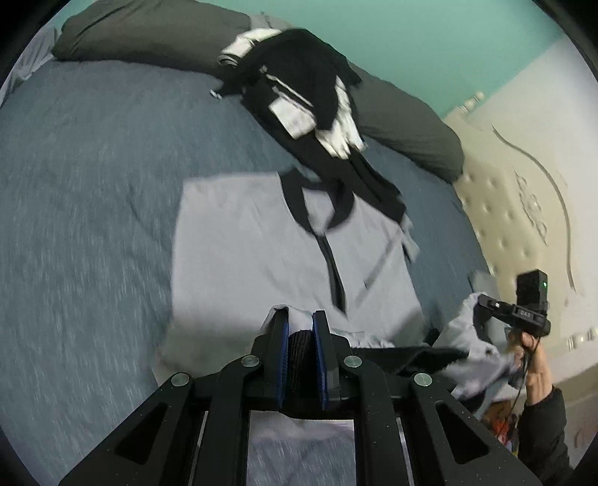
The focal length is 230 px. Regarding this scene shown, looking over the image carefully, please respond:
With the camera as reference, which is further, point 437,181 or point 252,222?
point 437,181

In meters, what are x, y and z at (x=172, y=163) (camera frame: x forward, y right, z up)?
(0.278, -0.188, 0.131)

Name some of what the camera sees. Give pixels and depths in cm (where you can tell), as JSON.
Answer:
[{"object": "bed", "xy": [83, 195]}, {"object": "dark grey bolster", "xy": [403, 122], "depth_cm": 74.3}, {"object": "cream tufted headboard", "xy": [523, 195]}]

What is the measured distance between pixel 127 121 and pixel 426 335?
71.9 centimetres

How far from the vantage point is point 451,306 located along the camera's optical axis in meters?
0.541

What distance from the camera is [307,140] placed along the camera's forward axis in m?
0.478

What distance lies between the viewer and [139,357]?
0.163m

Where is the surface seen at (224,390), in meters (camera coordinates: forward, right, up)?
(0.058, -0.023, -0.042)

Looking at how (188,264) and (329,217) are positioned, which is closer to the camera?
(188,264)

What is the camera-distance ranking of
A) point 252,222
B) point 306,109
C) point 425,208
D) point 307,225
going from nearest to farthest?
point 252,222 < point 307,225 < point 306,109 < point 425,208

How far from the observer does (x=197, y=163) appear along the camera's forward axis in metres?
0.302

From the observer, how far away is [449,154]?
34.03 inches

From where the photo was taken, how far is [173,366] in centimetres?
17.8

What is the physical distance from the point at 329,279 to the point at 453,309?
477 millimetres

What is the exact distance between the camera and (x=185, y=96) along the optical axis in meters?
0.353

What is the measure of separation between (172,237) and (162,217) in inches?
1.26

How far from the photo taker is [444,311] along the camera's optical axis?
0.511 meters

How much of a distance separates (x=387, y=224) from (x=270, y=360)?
44.8cm
